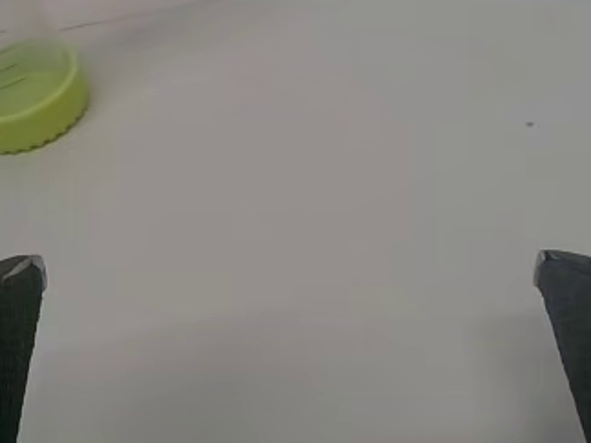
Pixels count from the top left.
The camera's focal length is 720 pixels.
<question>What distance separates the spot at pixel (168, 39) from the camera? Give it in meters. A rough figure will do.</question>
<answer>0.22 meters</answer>
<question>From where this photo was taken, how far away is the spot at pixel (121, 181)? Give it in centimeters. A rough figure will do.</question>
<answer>18 centimeters</answer>
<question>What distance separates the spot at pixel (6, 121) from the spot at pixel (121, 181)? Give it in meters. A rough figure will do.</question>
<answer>0.04 meters</answer>
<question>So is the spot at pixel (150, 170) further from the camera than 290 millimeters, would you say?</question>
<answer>no</answer>
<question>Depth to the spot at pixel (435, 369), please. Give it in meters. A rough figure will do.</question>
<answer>0.12 meters</answer>
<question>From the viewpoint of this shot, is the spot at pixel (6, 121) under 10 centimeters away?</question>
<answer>no</answer>
